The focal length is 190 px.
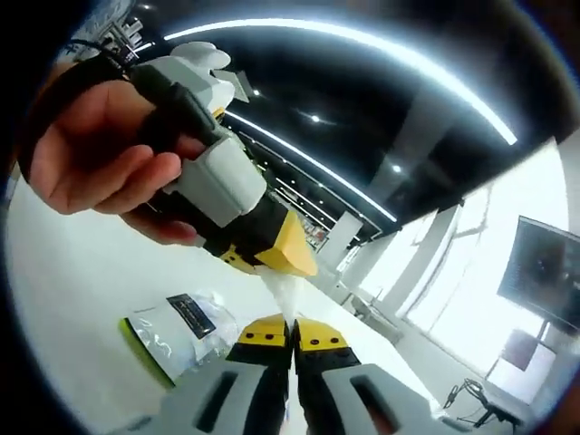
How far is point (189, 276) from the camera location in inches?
10.25

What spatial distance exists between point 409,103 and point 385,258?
309.8 cm

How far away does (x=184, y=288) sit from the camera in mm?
222

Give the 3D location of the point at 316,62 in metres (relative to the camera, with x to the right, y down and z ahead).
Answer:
(0.227, -2.258, 1.966)

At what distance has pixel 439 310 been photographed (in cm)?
129.8

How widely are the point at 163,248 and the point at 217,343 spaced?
19.2 centimetres

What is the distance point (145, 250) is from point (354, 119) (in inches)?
121.58

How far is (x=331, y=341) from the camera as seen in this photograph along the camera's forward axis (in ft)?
0.245

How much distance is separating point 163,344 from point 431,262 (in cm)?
248.0

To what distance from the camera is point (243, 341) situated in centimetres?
7.1

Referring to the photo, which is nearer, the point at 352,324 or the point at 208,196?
the point at 208,196

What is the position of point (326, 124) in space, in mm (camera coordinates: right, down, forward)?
(468, -1764, 3079)

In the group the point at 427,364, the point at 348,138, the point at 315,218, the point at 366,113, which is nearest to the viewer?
the point at 427,364

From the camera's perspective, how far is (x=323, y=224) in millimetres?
5635

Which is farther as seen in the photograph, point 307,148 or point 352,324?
point 307,148

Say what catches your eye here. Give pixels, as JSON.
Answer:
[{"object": "white tabletop", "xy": [82, 298]}]

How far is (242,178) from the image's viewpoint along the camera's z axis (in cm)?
7.3

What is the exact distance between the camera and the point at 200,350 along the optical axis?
131mm
